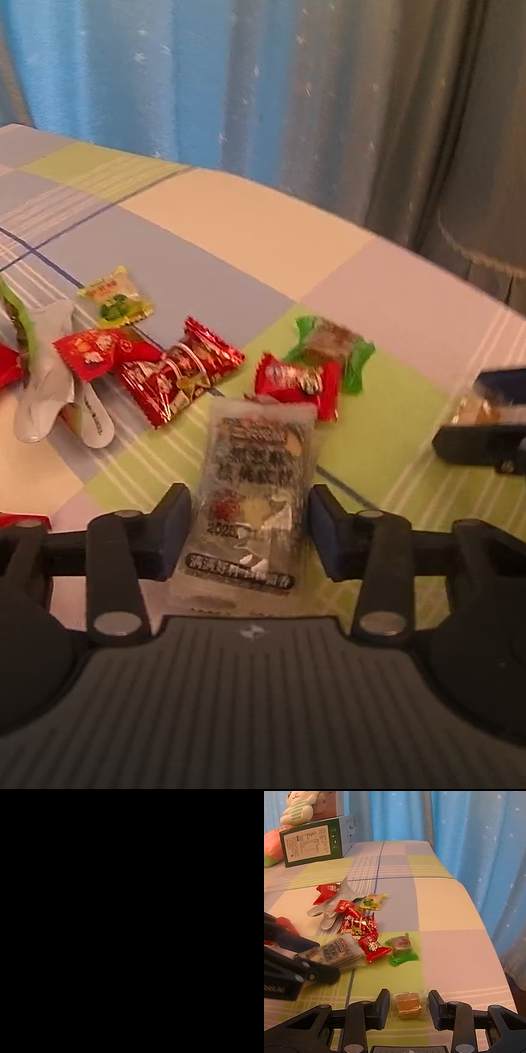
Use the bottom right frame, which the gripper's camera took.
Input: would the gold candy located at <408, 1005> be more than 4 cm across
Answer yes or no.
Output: No.
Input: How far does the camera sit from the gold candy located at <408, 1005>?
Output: 16.1 cm.
